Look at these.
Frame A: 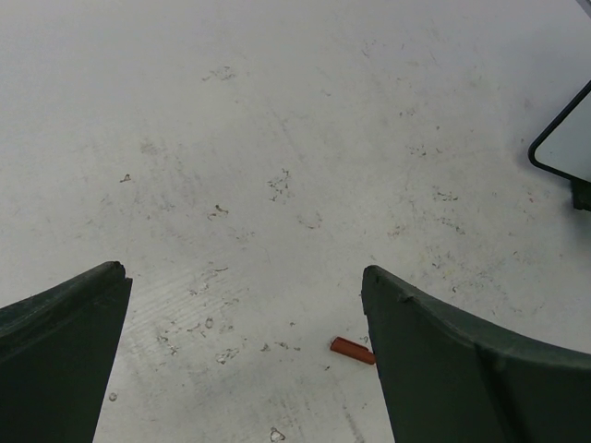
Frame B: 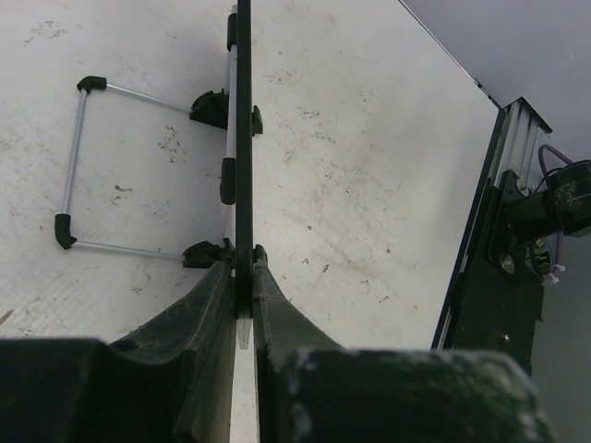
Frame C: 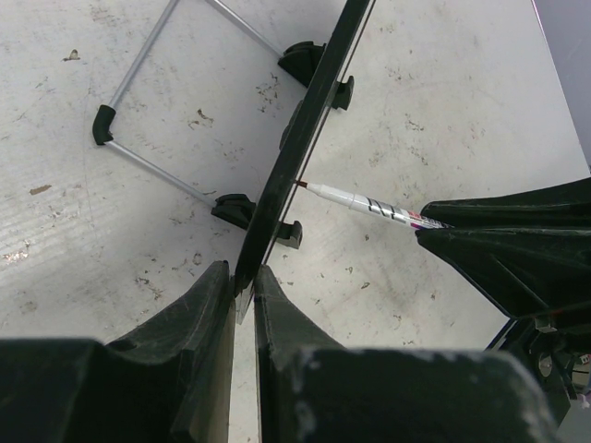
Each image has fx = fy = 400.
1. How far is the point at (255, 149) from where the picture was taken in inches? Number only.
12.7
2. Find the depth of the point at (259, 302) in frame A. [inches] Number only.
14.5
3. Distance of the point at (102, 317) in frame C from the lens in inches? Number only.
9.5
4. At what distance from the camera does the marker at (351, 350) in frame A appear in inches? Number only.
14.5
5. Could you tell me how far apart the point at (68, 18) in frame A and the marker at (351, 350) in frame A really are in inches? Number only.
17.8
